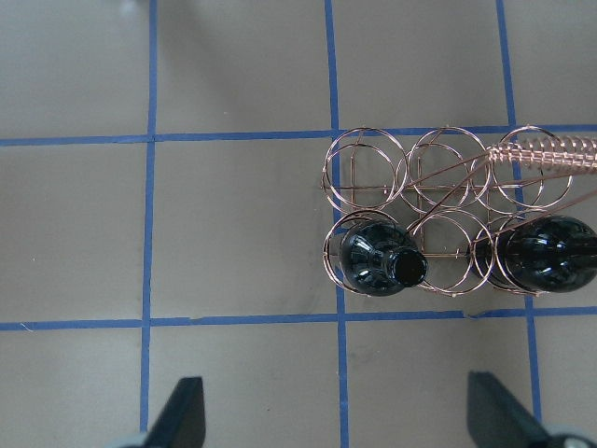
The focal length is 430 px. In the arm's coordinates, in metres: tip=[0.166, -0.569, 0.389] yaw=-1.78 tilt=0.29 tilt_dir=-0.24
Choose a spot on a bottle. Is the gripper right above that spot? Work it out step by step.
Bottle: pixel (382, 261)
Going straight down, the gripper lands at: (310, 326)
Gap right in the image: about 0.052 m
Gap up in the image: about 0.058 m
Image right, in the arm's axes = (cos(yaw), sin(yaw)) = (cos(-1.78), sin(-1.78)) = (-0.208, -0.978)
Image up, in the arm's axes = (-sin(yaw), cos(yaw)) = (0.978, -0.208)
Move = gap right * image right + gap up * image up = 0.052 * (-0.208, -0.978) + 0.058 * (0.978, -0.208) = (0.046, -0.063) m
Goal = tip + move = (0.166, -0.569) + (0.046, -0.063) = (0.212, -0.632) m
Distance to move = sqrt(0.046^2 + (-0.063)^2) = 0.078 m
Lined up (within 0.02 m)? 0.078 >= 0.02, so no
